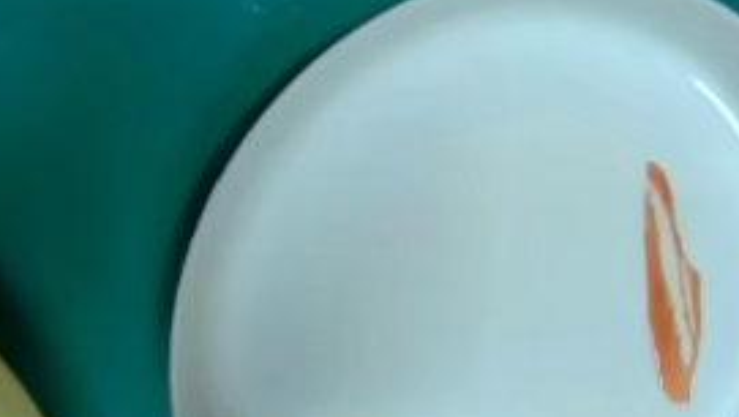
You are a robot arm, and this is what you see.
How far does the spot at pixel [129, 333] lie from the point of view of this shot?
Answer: The camera is 21.6 cm from the spot at pixel [129, 333].
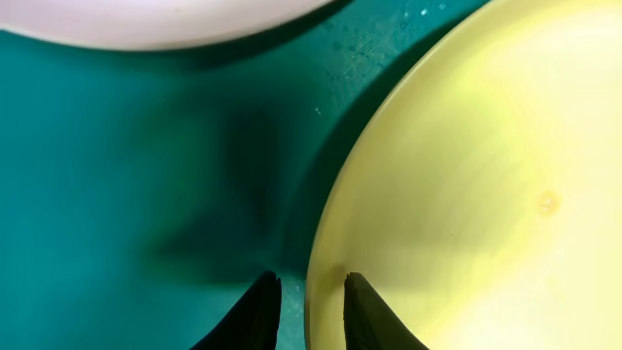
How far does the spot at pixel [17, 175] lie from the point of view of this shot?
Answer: The camera is 9.1 cm from the spot at pixel [17, 175].
